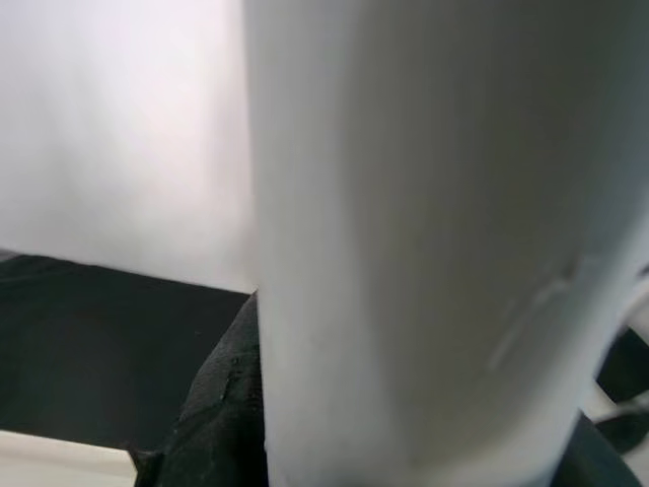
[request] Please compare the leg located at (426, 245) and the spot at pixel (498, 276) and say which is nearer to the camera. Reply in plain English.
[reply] Between the leg located at (426, 245) and the spot at pixel (498, 276), the lens is nearest to the spot at pixel (498, 276).
